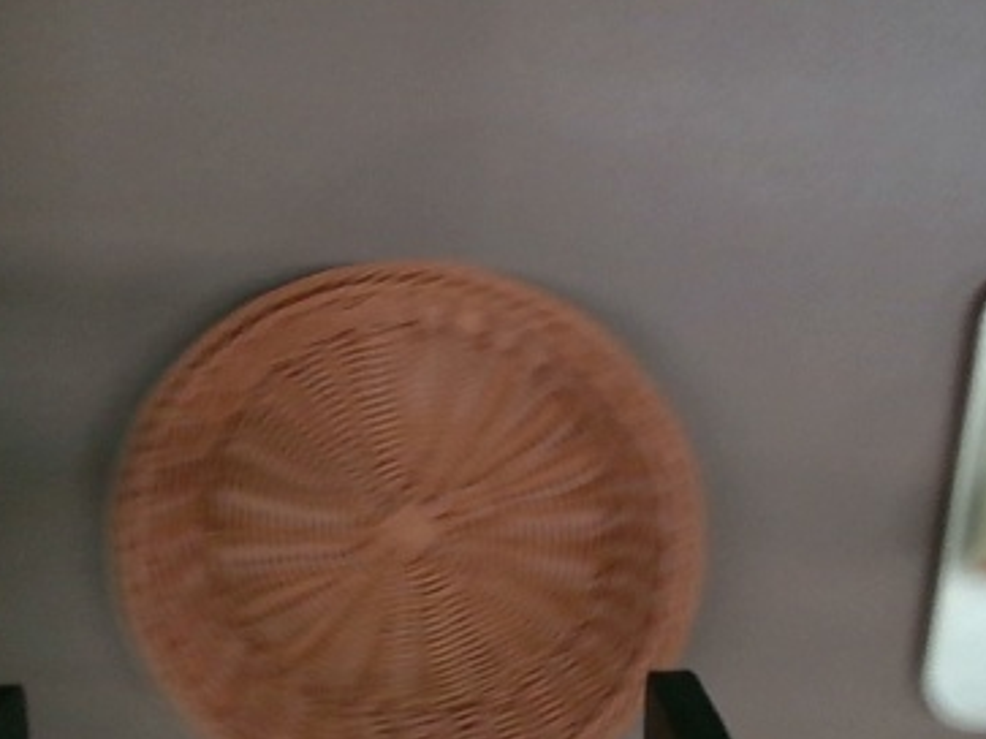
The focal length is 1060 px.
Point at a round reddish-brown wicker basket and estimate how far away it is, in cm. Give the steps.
Pixel: (408, 506)
Opposite edges: (209, 736), (609, 337)
Size in pixels = √((609 - 209)² + (736 - 337)²) = 565 px
True size ≈ 29.6 cm
Depth = focal length · true size / size in pixels = 1060 · 29.6 / 565 = 55.5 cm
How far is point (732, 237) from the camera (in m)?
0.56
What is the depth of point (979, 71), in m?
0.54
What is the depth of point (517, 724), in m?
0.58
